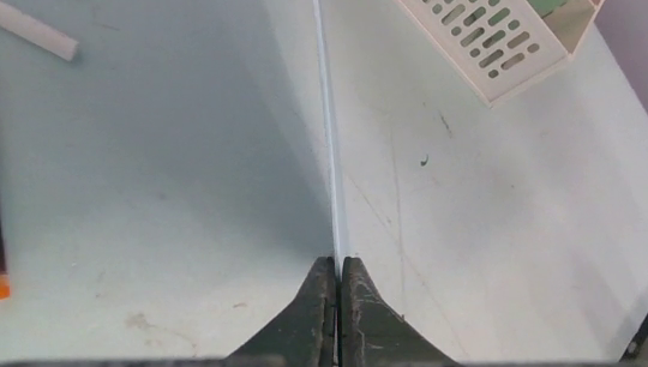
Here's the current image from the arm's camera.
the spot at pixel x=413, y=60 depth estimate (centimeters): 43
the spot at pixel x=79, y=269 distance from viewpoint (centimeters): 27
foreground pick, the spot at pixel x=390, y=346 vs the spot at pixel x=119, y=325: spot at pixel x=390, y=346
